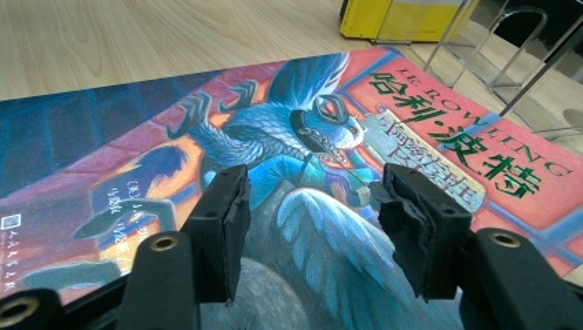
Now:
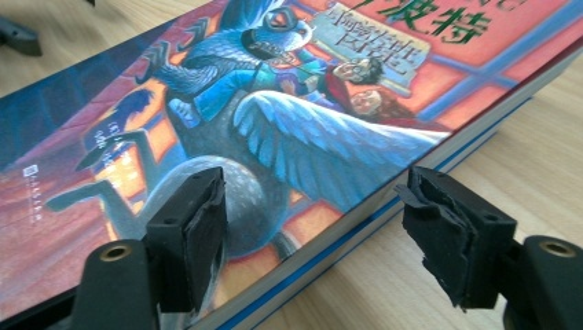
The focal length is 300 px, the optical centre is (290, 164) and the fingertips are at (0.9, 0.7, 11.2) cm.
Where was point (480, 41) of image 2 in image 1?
[534, 201]
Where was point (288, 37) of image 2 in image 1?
[339, 131]
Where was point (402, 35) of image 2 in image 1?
[455, 167]
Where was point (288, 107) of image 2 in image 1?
[338, 218]
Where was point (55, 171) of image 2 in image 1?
[46, 231]
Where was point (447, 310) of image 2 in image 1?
out of view
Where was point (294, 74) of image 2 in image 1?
[346, 179]
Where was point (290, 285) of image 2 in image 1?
out of view
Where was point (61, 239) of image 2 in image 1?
out of view
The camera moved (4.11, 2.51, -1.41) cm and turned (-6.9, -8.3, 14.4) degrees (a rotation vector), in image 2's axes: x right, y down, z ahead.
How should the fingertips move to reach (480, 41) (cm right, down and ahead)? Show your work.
Same point in image 1: (534, 201)
Lens distortion: small
Corrected for the turn = (534, 201) rotated by (6.9, 8.3, -14.4) degrees = (615, 91)
Disparity in x = 615 - 480 = 135 px
Pixels from centre = 615 - 290 = 325 px
Depth = (focal length * move right - pixels from centre * move ahead) / disparity = (300 * 4.11 - 325 * (-1.41)) / 135 = (1233 - (-458.25)) / 135 = 1691.25 / 135 = 12.5 cm
Right of the camera = (x - centre x) * depth / focal length = (480 - 290) * 12.5 / 300 = 7.9 cm
Down from the camera = (y - centre y) * depth / focal length = (41 - 164) * 12.5 / 300 = -5.1 cm
From the fingertips = (right, down, depth) - fingertips = (7.9, -5.1, 12.5) - (0.9, 0.7, 11.2) = (7.0, -5.8, 1.3) cm
Between the fingers? no
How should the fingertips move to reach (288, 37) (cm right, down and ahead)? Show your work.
Same point in image 1: (339, 131)
Lens distortion: small
Corrected for the turn = (339, 131) rotated by (6.9, 8.3, -14.4) degrees = (371, 75)
Disparity in x = 371 - 288 = 83 px
Pixels from centre = 371 - 290 = 81 px
Depth = (focal length * move right - pixels from centre * move ahead) / disparity = (300 * 4.11 - 81 * (-1.41)) / 83 = (1233 - (-114.21)) / 83 = 1347.21 / 83 = 16.2 cm
Right of the camera = (x - centre x) * depth / focal length = (288 - 290) * 16.2 / 300 = -0.1 cm
Down from the camera = (y - centre y) * depth / focal length = (37 - 164) * 16.2 / 300 = -6.9 cm
From the fingertips = (right, down, depth) - fingertips = (-0.1, -6.9, 16.2) - (0.9, 0.7, 11.2) = (-1.0, -7.6, 5.0) cm
Between the fingers? no
